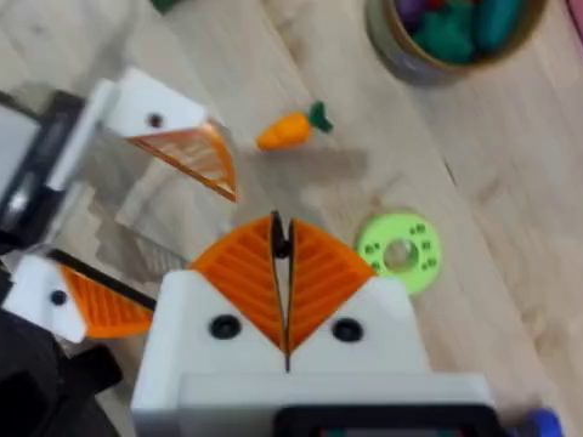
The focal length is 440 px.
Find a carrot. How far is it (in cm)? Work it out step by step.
Pixel: (287, 134)
Edge pixels: (258, 144), (324, 116)
Span in pixels = √((324 - 258)² + (144 - 116)²) = 72 px
True span ≈ 6.9 cm
Distance = focal length · true span / span in pixels = 440 · 6.9 / 72 = 42.2 cm
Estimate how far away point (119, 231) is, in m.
0.45
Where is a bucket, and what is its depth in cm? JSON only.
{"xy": [413, 66], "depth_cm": 40.0}
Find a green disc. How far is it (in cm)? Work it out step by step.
Pixel: (397, 232)
Edge pixels: (366, 224), (439, 270)
Span in pixels = √((439 - 366)² + (270 - 224)²) = 86 px
True span ≈ 9.1 cm
Distance = focal length · true span / span in pixels = 440 · 9.1 / 86 = 46.6 cm
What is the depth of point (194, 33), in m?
0.43
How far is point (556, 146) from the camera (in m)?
0.48
